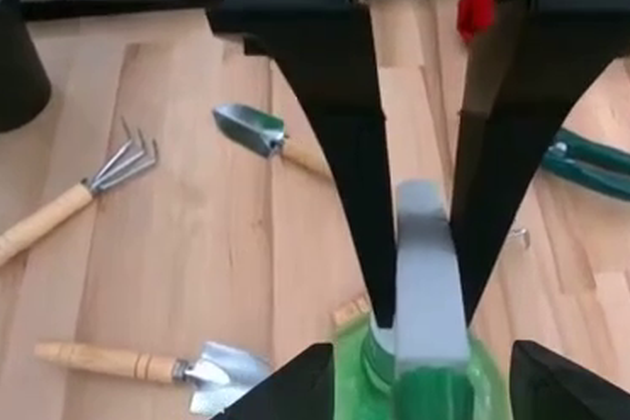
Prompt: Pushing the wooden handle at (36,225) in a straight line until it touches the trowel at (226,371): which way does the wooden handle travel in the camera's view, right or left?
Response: Right

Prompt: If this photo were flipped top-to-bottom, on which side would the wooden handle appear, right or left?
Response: Left

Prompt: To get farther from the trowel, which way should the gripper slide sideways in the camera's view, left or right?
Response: Right

